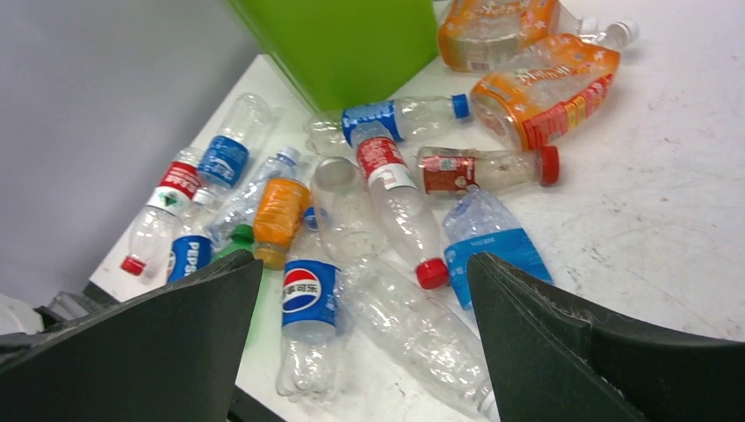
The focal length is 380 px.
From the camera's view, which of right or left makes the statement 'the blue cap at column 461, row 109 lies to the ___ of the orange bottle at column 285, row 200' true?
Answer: right
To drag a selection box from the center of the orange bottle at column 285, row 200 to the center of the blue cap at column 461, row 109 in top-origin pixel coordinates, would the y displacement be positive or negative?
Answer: negative
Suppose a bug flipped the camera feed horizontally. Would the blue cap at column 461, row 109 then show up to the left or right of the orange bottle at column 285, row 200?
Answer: left
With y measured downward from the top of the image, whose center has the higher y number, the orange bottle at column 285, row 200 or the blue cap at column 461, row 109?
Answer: the orange bottle
